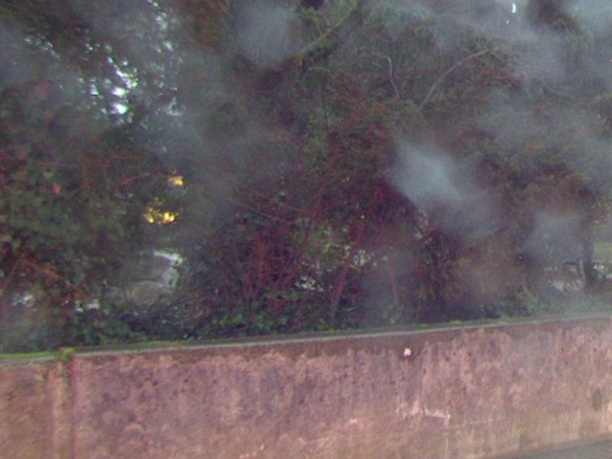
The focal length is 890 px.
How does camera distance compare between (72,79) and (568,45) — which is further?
(568,45)

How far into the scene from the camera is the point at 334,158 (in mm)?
6873

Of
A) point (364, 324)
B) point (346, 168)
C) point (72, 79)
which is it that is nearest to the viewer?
point (72, 79)

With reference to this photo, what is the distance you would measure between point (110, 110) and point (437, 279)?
2.55m

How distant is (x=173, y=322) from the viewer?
789 centimetres

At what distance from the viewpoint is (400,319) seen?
7062 millimetres

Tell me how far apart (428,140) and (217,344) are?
8.03ft

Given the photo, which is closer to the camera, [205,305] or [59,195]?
[59,195]

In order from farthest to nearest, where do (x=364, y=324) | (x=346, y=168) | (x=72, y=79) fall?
(x=364, y=324)
(x=346, y=168)
(x=72, y=79)

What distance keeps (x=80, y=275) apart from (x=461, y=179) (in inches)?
743

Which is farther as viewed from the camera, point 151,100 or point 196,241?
point 196,241

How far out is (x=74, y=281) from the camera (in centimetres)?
2392

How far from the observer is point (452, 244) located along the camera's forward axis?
22.1ft

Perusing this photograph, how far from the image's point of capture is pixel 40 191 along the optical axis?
22.8ft

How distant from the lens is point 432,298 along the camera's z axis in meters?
7.05

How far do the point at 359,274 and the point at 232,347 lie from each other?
139cm

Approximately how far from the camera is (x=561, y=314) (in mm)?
7387

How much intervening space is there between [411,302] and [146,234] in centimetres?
213

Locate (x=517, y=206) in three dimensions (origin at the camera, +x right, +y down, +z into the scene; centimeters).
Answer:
(165, -18, 683)

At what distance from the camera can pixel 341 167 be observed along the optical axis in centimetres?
652

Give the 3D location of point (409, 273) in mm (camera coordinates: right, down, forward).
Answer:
(838, 338, 7150)

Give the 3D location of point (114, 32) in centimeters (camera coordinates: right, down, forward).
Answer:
(-138, -141, 705)

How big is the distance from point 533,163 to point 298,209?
1859mm
